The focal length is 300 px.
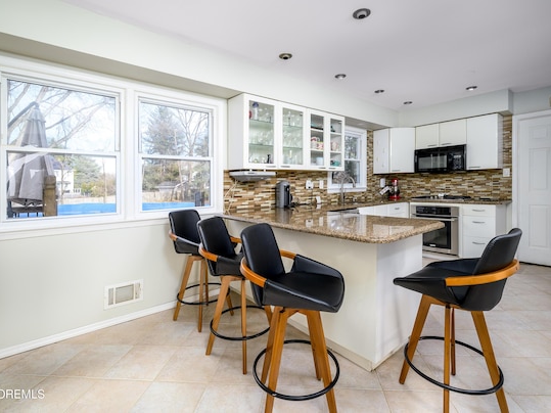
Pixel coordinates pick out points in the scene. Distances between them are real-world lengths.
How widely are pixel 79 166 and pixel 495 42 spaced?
3.78m

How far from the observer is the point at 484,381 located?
1.74 m

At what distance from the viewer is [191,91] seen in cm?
297

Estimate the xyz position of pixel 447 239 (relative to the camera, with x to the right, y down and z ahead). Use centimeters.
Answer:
(252, 49, 434)

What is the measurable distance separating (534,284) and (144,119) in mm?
4539

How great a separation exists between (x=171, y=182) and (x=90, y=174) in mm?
702

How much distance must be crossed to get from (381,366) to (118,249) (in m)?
2.26

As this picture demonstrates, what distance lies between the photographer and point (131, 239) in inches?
104

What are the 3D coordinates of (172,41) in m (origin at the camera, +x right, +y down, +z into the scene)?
(-0.88, -1.40, 2.51)

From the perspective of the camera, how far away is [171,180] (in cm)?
297

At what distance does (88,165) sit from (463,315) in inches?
139

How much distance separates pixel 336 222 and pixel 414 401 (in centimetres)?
111

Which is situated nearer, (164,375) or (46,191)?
(164,375)

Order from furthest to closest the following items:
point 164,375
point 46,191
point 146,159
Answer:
point 146,159
point 46,191
point 164,375

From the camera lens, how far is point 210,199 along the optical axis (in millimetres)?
3227

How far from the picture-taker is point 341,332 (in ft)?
6.51

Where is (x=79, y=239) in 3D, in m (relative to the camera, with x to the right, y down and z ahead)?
(-1.58, 0.27, 2.38)

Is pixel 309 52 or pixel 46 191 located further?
pixel 309 52

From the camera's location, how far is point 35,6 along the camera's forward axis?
192 centimetres

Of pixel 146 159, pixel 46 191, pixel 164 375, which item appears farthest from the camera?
pixel 146 159

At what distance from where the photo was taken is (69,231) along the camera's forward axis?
7.64 ft

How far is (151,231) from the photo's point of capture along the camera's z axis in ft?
9.07

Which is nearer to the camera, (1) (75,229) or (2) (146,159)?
(1) (75,229)
